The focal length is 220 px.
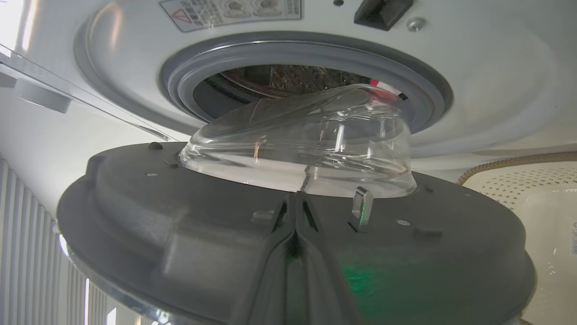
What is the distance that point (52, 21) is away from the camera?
0.124 metres

